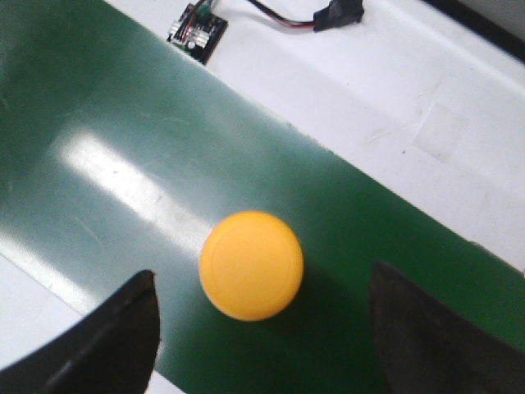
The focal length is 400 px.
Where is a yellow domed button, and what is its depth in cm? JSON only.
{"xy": [250, 270], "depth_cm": 14.6}
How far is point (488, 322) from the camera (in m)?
0.214
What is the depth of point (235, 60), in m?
0.316
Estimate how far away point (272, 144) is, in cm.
23.1
